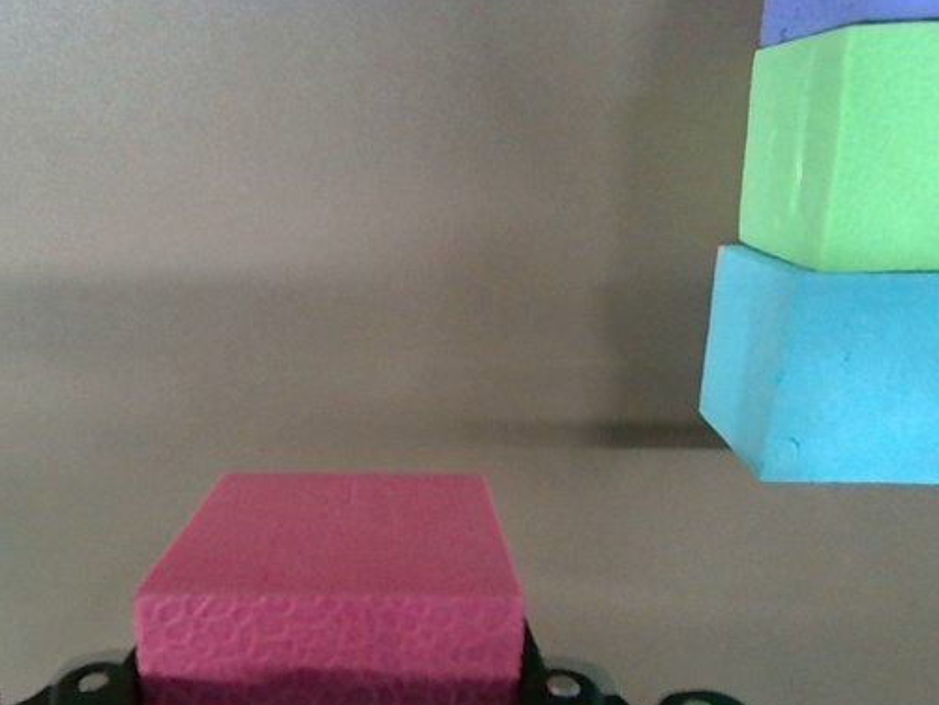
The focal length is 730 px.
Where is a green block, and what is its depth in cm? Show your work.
Position in the image: (864, 177)
Edges: (864, 25), (864, 270)
Size in the image = 270 - 25 = 245 px
Actual size ~ 6.0 cm
Depth = focal length * actual size / size in the image = 730 * 6.0 / 245 = 17.9 cm
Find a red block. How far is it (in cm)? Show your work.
Position in the image: (332, 617)
Edges: (137, 639), (521, 639)
Size in the image = 521 - 137 = 384 px
Actual size ~ 6.1 cm
Depth = focal length * actual size / size in the image = 730 * 6.1 / 384 = 11.6 cm
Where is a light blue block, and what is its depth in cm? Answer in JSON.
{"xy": [844, 377], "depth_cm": 19.7}
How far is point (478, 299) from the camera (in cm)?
25.8
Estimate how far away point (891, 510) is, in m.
0.268
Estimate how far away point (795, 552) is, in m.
0.276
